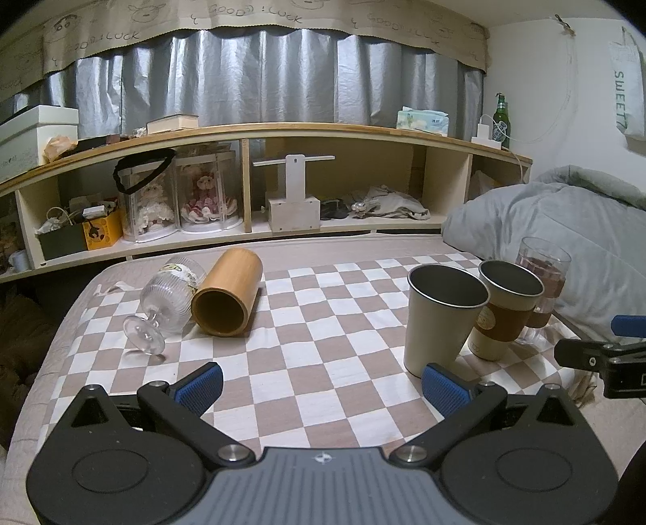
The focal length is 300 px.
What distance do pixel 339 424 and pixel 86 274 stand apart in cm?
86.0

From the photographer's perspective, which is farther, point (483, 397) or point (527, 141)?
point (527, 141)

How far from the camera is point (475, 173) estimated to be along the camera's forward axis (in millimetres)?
1031

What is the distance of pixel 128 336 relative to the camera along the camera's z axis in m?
0.303

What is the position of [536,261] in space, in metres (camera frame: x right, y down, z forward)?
(0.259, -0.040, 0.296)

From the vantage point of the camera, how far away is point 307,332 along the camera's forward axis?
1.207 feet

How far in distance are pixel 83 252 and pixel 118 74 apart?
0.656 meters

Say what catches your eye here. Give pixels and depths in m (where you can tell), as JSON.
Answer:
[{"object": "checkered cloth", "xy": [315, 343], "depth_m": 0.350}, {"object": "ribbed stemmed glass", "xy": [168, 301]}, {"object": "bamboo cup", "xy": [227, 297]}, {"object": "wooden shelf", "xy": [259, 133], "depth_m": 0.641}]

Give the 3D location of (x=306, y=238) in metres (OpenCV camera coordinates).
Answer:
(-0.040, -0.142, 0.761)

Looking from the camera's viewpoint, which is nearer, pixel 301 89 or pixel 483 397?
pixel 483 397

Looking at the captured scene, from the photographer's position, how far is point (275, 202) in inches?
29.17

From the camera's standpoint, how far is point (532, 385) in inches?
11.08

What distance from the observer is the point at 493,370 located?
30.7cm

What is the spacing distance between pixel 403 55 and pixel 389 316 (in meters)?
1.110

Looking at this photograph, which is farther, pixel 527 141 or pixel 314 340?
pixel 527 141

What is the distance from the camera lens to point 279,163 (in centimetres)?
69.8

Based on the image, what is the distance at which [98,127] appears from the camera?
2.295 ft

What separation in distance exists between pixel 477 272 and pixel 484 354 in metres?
0.240
